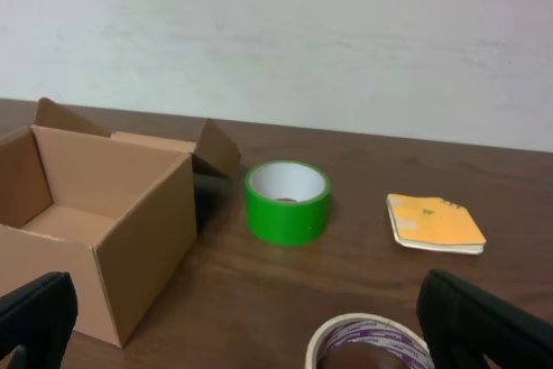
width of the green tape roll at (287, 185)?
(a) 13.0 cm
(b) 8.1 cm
(b)
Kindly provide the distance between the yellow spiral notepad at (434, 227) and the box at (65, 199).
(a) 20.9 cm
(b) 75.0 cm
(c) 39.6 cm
(c)
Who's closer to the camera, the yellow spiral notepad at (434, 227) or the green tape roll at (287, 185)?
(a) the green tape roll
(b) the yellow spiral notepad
(b)
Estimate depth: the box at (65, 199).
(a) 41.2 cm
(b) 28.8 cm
(a)
